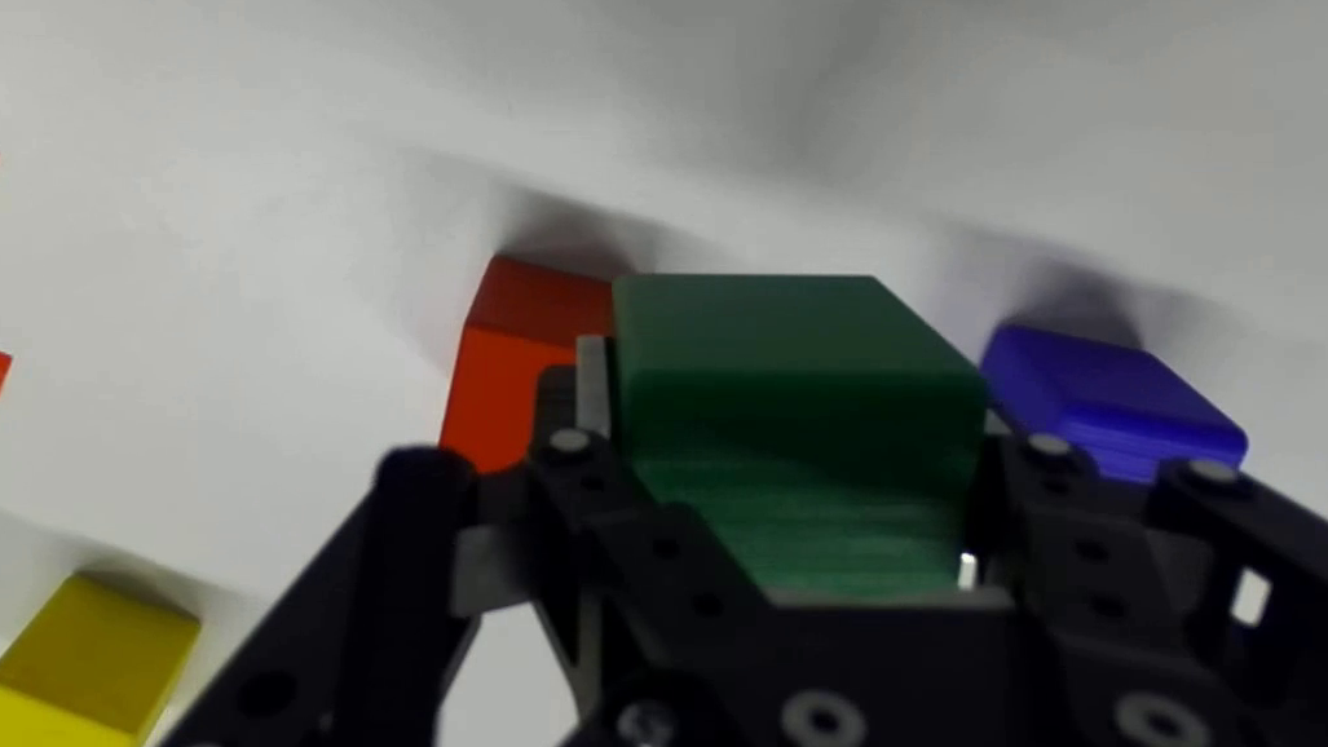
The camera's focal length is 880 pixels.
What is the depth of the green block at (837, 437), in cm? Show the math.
Real size ≈ 5.3 cm
Edge pixels: (620, 437), (980, 437)
Size in the image = 980 - 620 = 360 px
Distance from the camera = focal length · real size / size in the image = 880 · 5.3 / 360 = 13.0 cm
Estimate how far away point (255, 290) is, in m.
0.271
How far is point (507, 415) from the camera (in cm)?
22.5
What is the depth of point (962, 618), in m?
0.087
